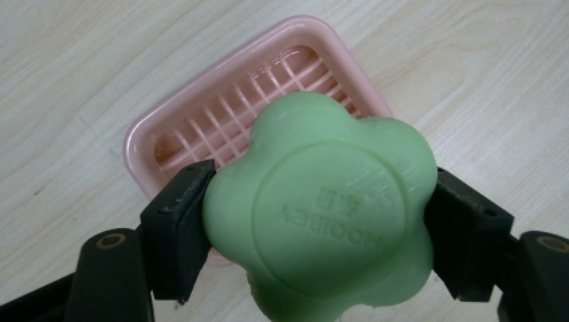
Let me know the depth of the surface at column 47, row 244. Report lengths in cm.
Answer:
17 centimeters, roughly.
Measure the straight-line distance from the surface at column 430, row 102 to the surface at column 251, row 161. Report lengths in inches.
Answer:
~6 inches
